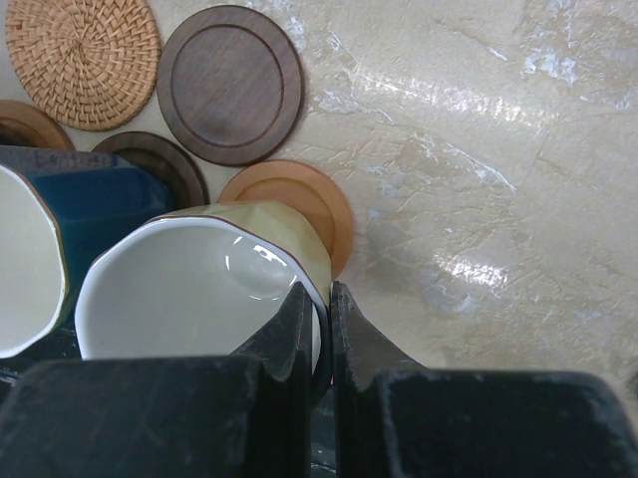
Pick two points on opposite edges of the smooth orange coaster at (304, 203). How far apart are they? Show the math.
True size ~ 8.1 cm
Edge pixels: (244, 169), (353, 242)
Size in the image = sqrt((353 - 244)**2 + (242 - 169)**2) = 131 px
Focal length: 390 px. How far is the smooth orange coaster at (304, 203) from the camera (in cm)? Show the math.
Distance = focal length * true size / size in the image = 390 * 8.1 / 131 = 24.1 cm
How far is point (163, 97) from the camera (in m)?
0.24
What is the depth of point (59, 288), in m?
0.14
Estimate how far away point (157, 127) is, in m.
0.24
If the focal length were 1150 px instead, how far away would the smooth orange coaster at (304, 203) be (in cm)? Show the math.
Distance = focal length * true size / size in the image = 1150 * 8.1 / 131 = 71.1 cm
